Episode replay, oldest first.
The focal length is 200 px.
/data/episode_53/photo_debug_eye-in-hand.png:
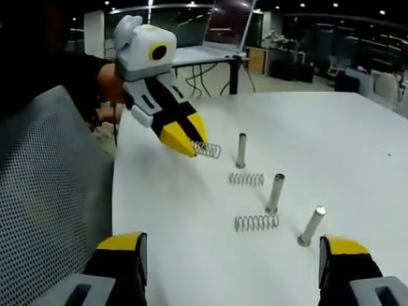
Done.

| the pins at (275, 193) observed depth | 8.7 inches. |
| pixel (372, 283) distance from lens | 1.4 inches. |
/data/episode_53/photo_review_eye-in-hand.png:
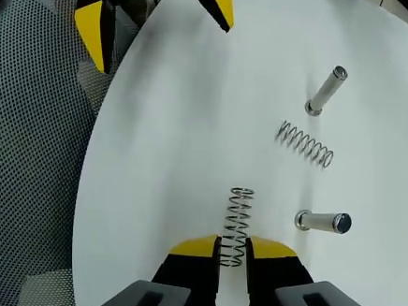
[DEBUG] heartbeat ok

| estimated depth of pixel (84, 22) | 3.3 inches. |
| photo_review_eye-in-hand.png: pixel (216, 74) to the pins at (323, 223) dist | 6.2 inches. |
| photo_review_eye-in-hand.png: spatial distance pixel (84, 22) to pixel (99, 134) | 4.4 inches. |
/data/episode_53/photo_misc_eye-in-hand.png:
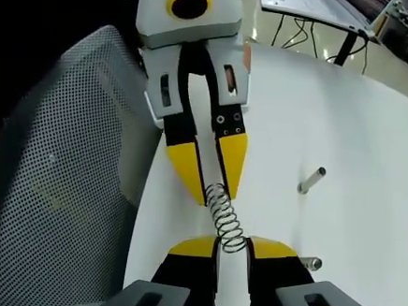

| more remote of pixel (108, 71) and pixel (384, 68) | Pixel (384, 68). |
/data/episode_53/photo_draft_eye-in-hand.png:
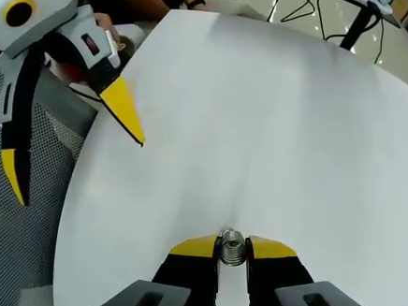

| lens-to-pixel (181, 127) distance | 9.3 inches. |
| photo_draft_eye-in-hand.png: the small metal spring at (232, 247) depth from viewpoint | 4.3 inches. |
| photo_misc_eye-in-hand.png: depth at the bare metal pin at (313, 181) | 8.4 inches. |
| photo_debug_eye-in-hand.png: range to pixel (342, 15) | 123.7 inches. |
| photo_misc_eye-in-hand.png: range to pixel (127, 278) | 7.6 inches. |
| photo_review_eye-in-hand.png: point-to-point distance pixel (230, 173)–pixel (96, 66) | 7.5 inches. |
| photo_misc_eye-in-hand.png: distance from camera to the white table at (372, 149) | 10.9 inches. |
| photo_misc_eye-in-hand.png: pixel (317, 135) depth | 11.6 inches. |
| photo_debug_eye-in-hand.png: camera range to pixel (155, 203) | 10.3 inches. |
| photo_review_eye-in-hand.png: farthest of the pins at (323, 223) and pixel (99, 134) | Pixel (99, 134). |
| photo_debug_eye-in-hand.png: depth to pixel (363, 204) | 8.9 inches. |
